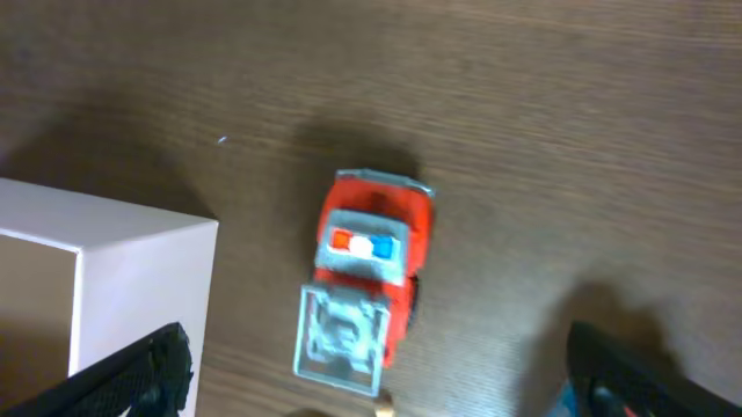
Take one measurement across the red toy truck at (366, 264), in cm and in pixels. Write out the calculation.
Physical size ≈ 10.8 cm
Endpoints: (336, 385), (390, 174)
Apparent size = √((390 − 336)² + (385 − 174)²) = 218 px
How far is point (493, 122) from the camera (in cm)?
22.4
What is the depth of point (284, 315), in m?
0.25
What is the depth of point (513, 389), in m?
0.23
